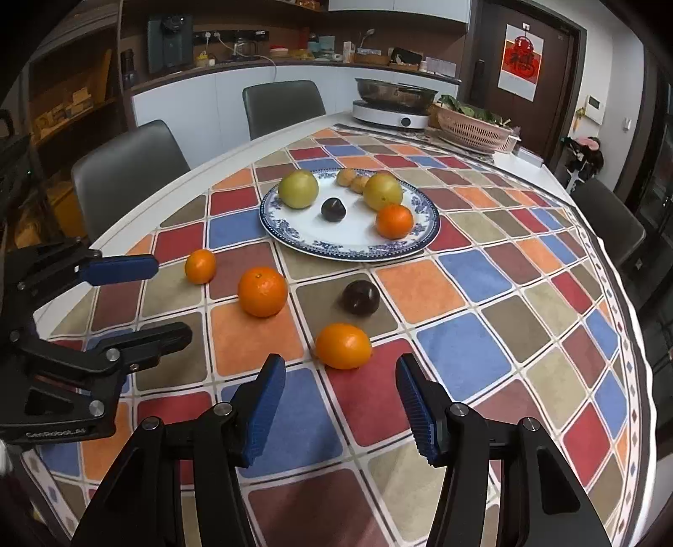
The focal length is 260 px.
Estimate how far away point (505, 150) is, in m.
0.691
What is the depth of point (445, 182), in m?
0.404
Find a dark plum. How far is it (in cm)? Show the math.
Pixel: (360, 298)
Edges: (343, 290), (379, 306)
Size in pixels = √((379 - 343)² + (306 - 290)²) = 39 px
Real size ≈ 3.1 cm
Depth = focal length × real size / size in pixels = 260 × 3.1 / 39 = 20.7 cm
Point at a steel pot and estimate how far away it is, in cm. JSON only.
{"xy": [393, 105], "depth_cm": 60.1}
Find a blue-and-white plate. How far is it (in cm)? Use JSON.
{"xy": [420, 246], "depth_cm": 24.9}
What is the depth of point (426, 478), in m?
0.126
